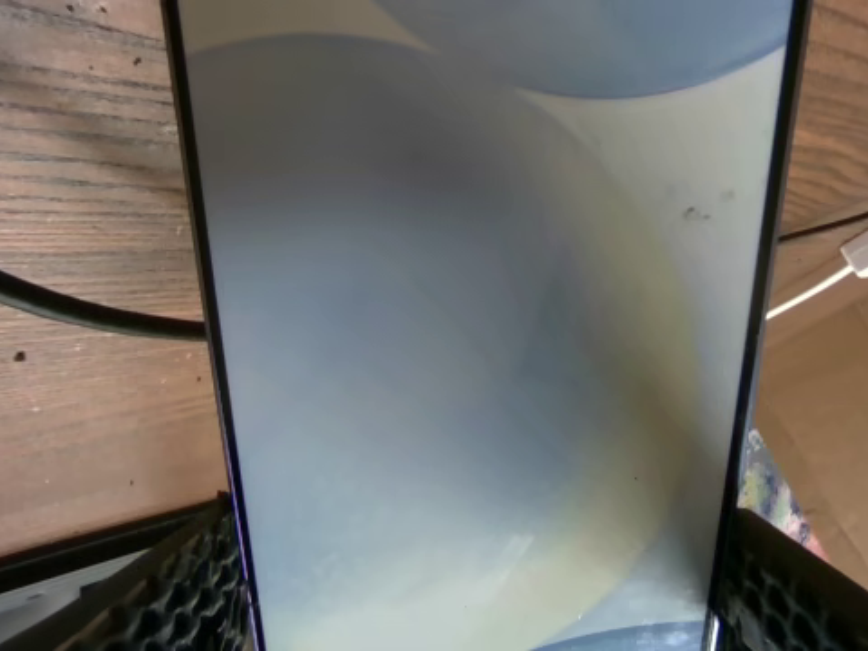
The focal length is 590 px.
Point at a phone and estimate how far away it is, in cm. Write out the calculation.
Position in the image: (487, 169)
Endpoints: (208, 325), (762, 325)
Size in the image = 762 - 208 = 554 px
True size ≈ 7.4 cm
Distance = focal length · true size / size in the image = 590 · 7.4 / 554 = 7.9 cm
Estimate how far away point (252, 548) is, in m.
0.088
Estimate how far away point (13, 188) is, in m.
0.107
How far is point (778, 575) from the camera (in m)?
0.073
